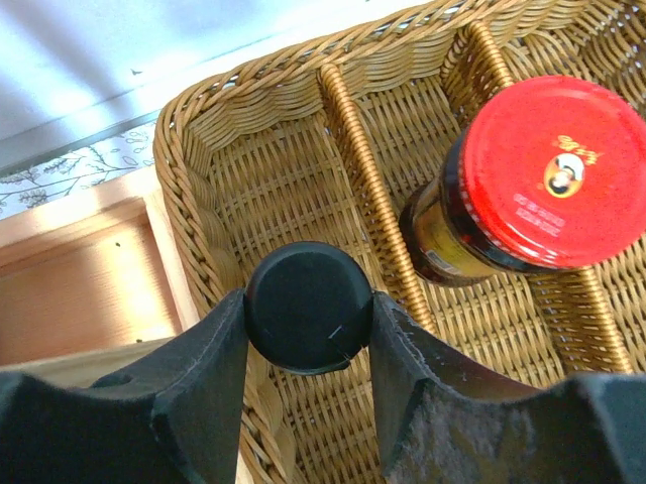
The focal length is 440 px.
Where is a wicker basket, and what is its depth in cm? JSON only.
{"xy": [303, 140], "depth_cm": 28.7}
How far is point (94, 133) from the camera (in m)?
0.314
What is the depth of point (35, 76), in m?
0.276
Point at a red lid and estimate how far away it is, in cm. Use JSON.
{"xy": [561, 160], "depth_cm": 14.4}
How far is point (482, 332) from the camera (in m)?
0.270
